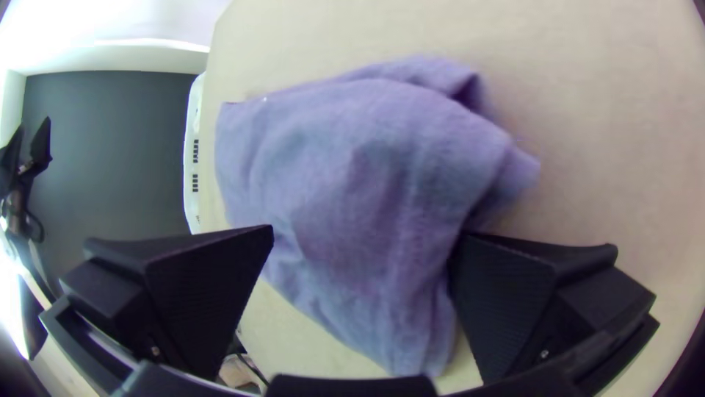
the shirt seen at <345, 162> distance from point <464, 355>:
118 mm
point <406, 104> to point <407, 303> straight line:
76 mm
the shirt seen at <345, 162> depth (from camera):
97 mm
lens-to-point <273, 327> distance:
279 mm
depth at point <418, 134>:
80 mm
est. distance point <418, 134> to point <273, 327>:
326 mm
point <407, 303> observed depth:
88 mm
